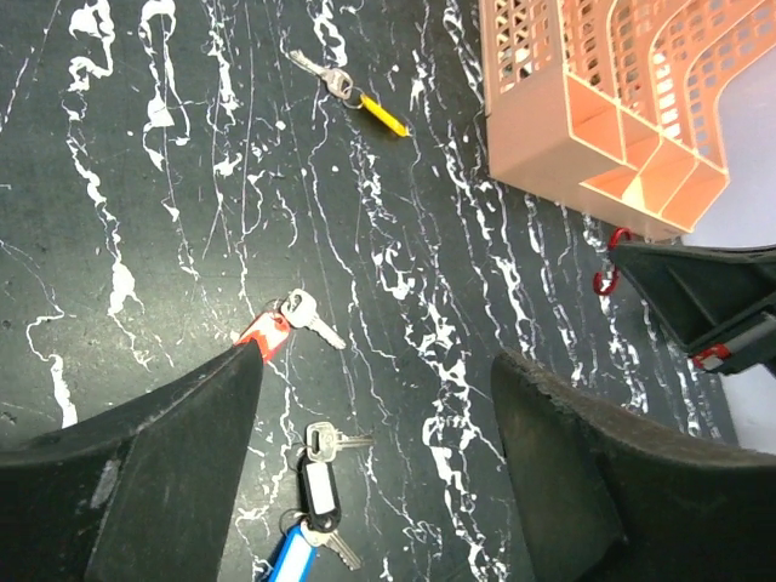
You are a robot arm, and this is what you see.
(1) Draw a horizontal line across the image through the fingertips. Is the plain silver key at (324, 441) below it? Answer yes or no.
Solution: yes
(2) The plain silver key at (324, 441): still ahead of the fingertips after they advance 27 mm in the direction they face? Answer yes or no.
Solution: yes
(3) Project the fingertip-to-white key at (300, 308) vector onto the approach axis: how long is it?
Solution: 112 mm
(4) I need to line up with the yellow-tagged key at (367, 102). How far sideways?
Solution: 9 mm to the left
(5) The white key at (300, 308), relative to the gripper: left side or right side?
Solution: left
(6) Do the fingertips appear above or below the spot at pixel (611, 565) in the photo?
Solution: above
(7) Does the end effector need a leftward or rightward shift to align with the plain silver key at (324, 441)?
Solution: left
